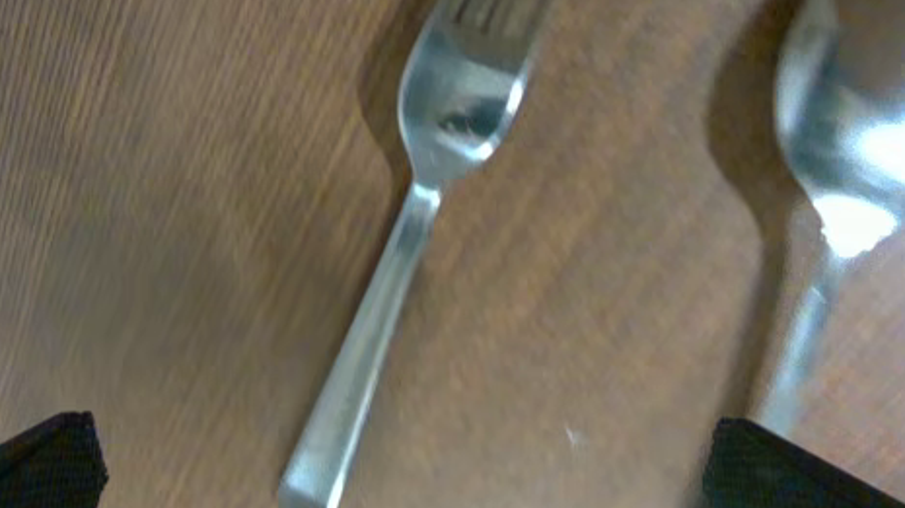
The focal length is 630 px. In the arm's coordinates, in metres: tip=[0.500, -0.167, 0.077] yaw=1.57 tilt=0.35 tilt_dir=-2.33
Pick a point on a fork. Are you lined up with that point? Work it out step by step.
Fork: pixel (466, 72)
Going straight down, the gripper lands at: (476, 290)
Gap right in the picture ~ -0.003 m
Gap up in the picture ~ 0.057 m
Picture right, in the arm's axes = (cos(yaw), sin(yaw)) = (cos(1.57), sin(1.57)) = (0.001, 1.000)
Picture up, in the arm's axes = (-sin(yaw), cos(yaw)) = (-1.000, 0.001)
Move = gap right * picture right + gap up * picture up = -0.003 * (0.001, 1.000) + 0.057 * (-1.000, 0.001) = (-0.057, -0.003) m
New position = tip + move = (0.500, -0.167) + (-0.057, -0.003) = (0.443, -0.170) m
Length of the move = sqrt((-0.057)**2 + (-0.003)**2) = 0.057 m
Lined up (within 0.02 m)? 0.057 >= 0.02, so no
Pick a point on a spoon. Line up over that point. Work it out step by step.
Spoon: pixel (890, 74)
Going straight down, the gripper lands at: (476, 290)
Gap right in the picture ~ 0.090 m
Gap up in the picture ~ 0.056 m
Picture right, in the arm's axes = (cos(yaw), sin(yaw)) = (cos(1.57), sin(1.57)) = (0.001, 1.000)
Picture up, in the arm's axes = (-sin(yaw), cos(yaw)) = (-1.000, 0.001)
Move = gap right * picture right + gap up * picture up = 0.090 * (0.001, 1.000) + 0.056 * (-1.000, 0.001) = (-0.056, 0.090) m
New position = tip + move = (0.500, -0.167) + (-0.056, 0.090) = (0.444, -0.077) m
Length of the move = sqrt((-0.056)**2 + 0.090**2) = 0.106 m
Lined up to begin with (within 0.02 m)? 0.106 >= 0.02, so no
